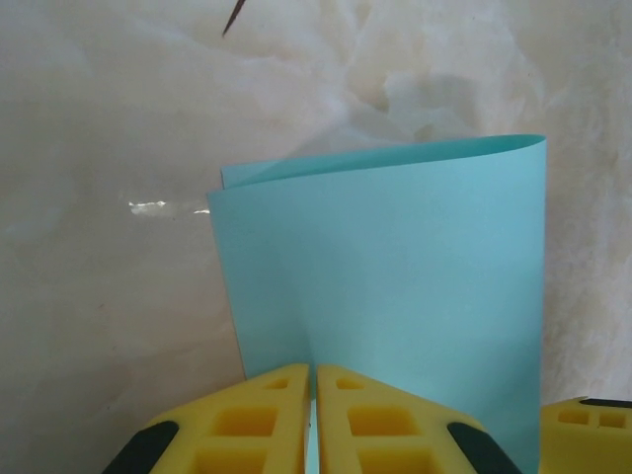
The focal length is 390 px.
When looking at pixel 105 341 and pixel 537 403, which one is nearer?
pixel 105 341

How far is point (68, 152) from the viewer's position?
0.062 metres

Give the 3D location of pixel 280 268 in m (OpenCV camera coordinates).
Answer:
(-0.006, 0.006, 0.082)

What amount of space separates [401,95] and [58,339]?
9.2 centimetres

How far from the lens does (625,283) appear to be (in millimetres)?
212

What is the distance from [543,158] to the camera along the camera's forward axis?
98mm

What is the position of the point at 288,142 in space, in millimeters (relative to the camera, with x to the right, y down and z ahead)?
(-4, -21, 84)

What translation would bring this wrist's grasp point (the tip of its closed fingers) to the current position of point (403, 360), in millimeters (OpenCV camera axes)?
(22, -5, 2)

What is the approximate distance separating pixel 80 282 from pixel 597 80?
201mm

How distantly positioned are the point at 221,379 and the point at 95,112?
5.7 cm

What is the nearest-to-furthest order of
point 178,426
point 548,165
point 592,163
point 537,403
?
point 178,426
point 537,403
point 548,165
point 592,163

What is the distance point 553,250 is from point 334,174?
0.125 metres

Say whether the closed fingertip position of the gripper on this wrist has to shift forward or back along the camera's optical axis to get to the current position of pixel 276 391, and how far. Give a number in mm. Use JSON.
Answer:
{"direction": "back", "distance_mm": 20}

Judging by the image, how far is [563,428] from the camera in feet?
0.427

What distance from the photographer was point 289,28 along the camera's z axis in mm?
80

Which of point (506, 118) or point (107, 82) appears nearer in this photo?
point (107, 82)

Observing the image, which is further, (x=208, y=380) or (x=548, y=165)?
(x=548, y=165)

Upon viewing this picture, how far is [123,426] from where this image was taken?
0.238 ft

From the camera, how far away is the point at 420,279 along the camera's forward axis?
9.2cm

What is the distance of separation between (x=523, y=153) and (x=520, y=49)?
0.190ft

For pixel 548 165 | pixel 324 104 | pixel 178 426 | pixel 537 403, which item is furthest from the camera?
pixel 548 165

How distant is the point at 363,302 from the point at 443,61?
0.233ft

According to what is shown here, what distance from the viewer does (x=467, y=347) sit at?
10.0 cm

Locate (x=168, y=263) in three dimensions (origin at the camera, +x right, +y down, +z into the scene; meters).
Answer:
(-0.027, 0.004, 0.073)

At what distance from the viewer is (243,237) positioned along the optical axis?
0.079m

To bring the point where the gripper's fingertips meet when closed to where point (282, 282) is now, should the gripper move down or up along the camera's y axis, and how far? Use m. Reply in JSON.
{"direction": "up", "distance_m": 0.025}

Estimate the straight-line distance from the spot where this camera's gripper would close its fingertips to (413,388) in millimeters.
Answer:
26
